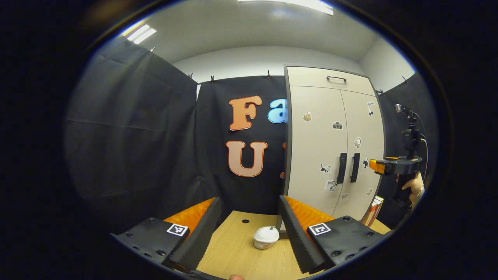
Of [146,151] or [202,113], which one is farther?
[202,113]

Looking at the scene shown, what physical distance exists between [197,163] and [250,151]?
18.78 inches

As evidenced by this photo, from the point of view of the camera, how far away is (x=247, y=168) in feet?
3.355

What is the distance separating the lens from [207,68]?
1903 millimetres

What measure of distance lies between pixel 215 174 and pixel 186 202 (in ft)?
1.320

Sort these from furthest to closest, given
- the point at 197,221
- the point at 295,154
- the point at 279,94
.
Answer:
the point at 279,94
the point at 295,154
the point at 197,221

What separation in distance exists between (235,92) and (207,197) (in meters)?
1.158

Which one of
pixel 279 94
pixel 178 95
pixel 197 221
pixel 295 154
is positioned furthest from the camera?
pixel 279 94

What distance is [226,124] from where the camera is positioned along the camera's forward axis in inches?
42.52

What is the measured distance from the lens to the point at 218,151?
3.578ft

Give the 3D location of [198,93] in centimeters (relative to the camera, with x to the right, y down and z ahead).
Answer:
(-51.4, -56.3, 112.0)

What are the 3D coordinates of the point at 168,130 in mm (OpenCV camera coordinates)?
(-549, -93, 721)

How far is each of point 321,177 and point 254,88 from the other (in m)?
0.987

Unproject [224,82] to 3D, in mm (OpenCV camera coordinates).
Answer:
(-256, -695, 1140)

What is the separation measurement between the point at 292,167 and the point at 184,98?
996 millimetres

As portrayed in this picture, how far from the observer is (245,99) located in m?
1.063

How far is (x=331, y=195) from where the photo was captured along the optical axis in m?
0.440

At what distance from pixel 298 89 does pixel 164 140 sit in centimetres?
85.4

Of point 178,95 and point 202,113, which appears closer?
point 178,95

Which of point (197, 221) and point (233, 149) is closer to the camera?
point (197, 221)

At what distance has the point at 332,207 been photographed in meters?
0.429

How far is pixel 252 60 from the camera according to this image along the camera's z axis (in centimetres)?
178.5

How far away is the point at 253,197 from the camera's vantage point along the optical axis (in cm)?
101.0
